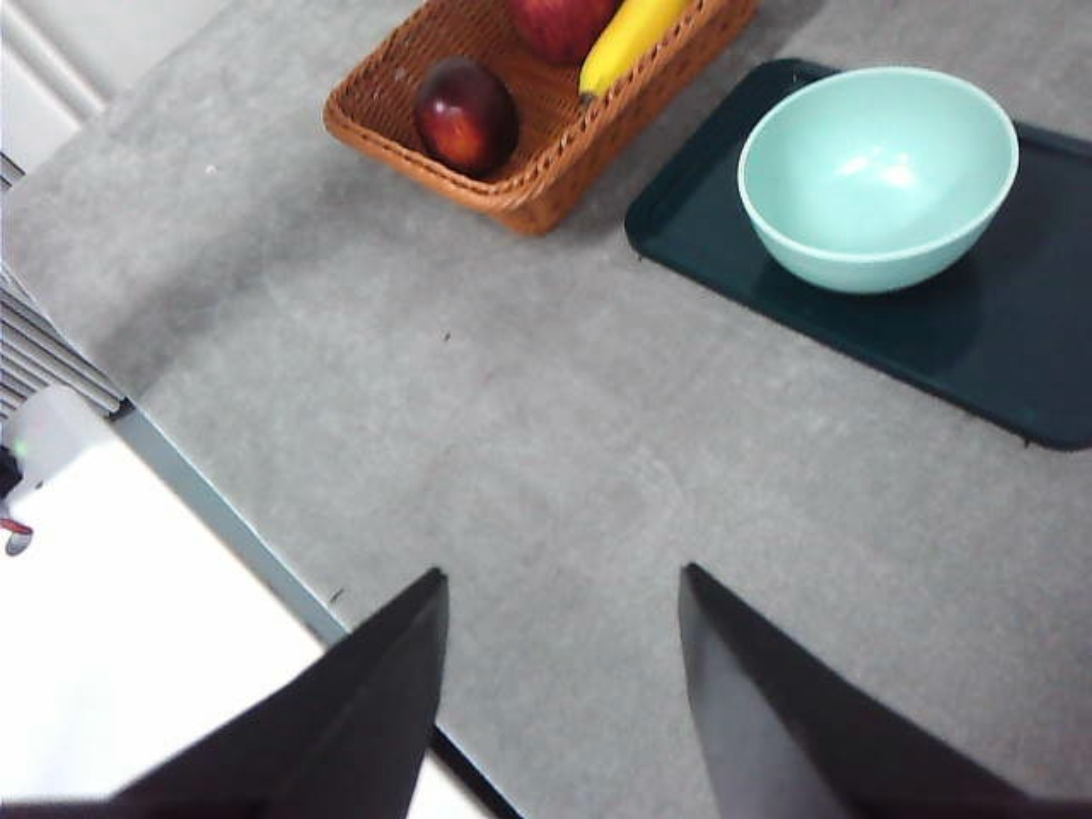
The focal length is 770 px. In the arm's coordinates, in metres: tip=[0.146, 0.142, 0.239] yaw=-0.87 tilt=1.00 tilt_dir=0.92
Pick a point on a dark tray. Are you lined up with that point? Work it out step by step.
Dark tray: at (992, 336)
Spot straight below the gripper: (740, 786)
Error right in the picture ≈ 0.137 m
Error up in the picture ≈ 0.181 m
Picture right, in the arm's axes = (cos(yaw), sin(yaw)) = (cos(-0.87), sin(-0.87)) = (0.645, -0.764)
Picture up, in the arm's axes = (-sin(yaw), cos(yaw)) = (0.764, 0.645)
Move = error right × picture right + error up × picture up = 0.137 × (0.645, -0.764) + 0.181 × (0.764, 0.645) = (0.227, 0.012) m
New position = tip + move = (0.146, 0.142) + (0.227, 0.012) = (0.373, 0.154) m
Distance to move = √(0.227² + 0.012²) = 0.227 m
Lined up (within 0.02 m)? 0.227 ≥ 0.02, so no
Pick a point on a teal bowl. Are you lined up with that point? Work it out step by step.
Teal bowl: at (877, 171)
Spot straight below the gripper: (740, 786)
Error right in the picture ≈ 0.109 m
Error up in the picture ≈ 0.285 m
Picture right, in the arm's axes = (cos(yaw), sin(yaw)) = (cos(-0.87), sin(-0.87)) = (0.645, -0.764)
Picture up, in the arm's axes = (-sin(yaw), cos(yaw)) = (0.764, 0.645)
Move = error right × picture right + error up × picture up = 0.109 × (0.645, -0.764) + 0.285 × (0.764, 0.645) = (0.288, 0.101) m
New position = tip + move = (0.146, 0.142) + (0.288, 0.101) = (0.434, 0.243) m
Distance to move = √(0.288² + 0.101²) = 0.305 m
Lined up (within 0.02 m)? 0.305 ≥ 0.02, so no
